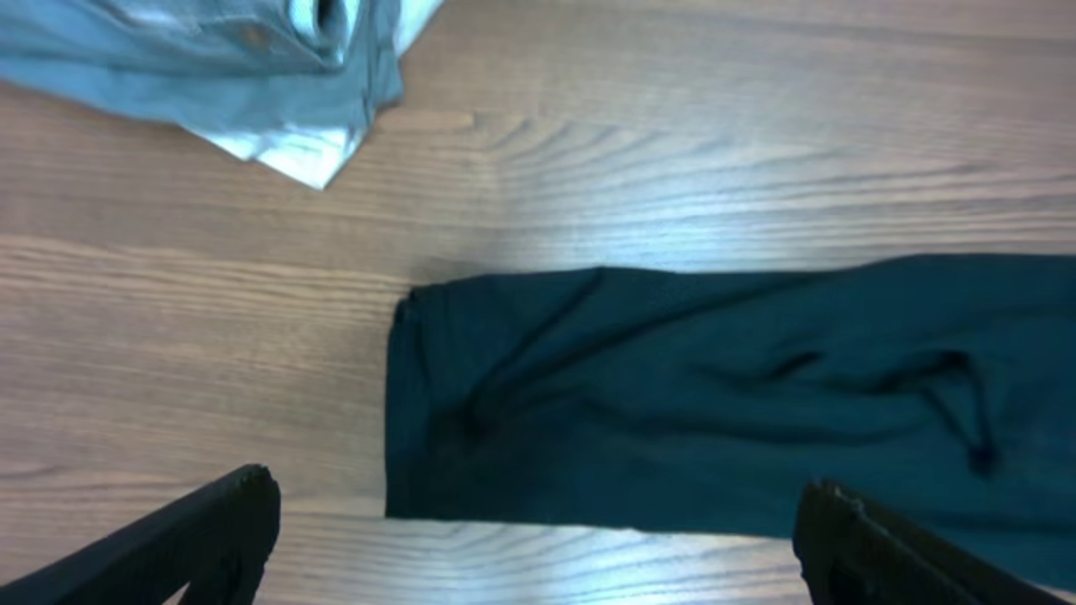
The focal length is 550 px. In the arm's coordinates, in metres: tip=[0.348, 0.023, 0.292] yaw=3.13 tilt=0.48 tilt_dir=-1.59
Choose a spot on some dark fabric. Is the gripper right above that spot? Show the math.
Dark fabric: at (622, 397)
Spot straight below the gripper: (534, 362)
Gap right in the image ≈ 0.063 m
Gap up in the image ≈ -0.024 m
Image right, in the arm's axes = (cos(yaw), sin(yaw)) = (cos(3.13), sin(3.13)) = (-1.000, 0.012)
Image up, in the arm's axes = (-sin(yaw), cos(yaw)) = (-0.012, -1.000)
Move = gap right × image right + gap up × image up = 0.063 × (-1.000, 0.012) + (-0.024) × (-0.012, -1.000) = (-0.063, 0.025) m
Target = tip + move = (0.348, 0.023) + (-0.063, 0.025) = (0.285, 0.048) m
Distance to move = √((-0.063)² + 0.025²) = 0.068 m
Lined up (within 0.02 m)? 0.068 ≥ 0.02, so no
